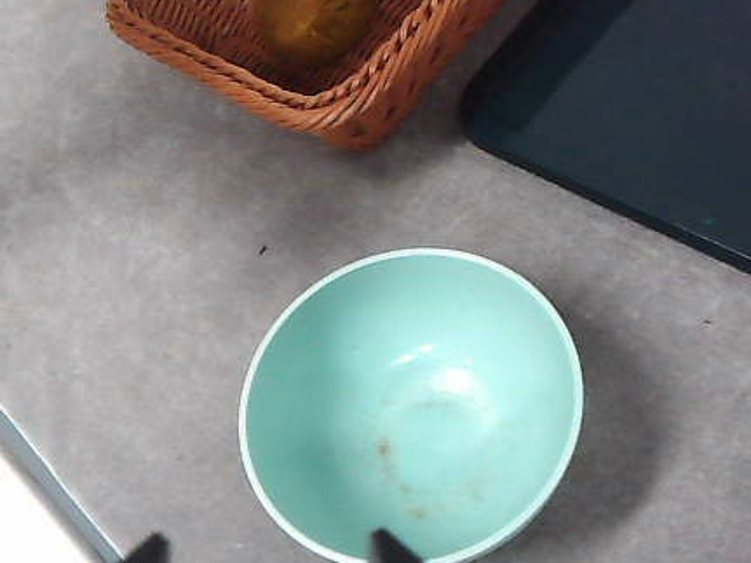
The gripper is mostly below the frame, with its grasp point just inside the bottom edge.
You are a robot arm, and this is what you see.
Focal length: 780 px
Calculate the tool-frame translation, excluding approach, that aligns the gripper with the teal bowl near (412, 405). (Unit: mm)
right by 61 millimetres, down by 60 millimetres
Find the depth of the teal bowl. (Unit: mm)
328 millimetres
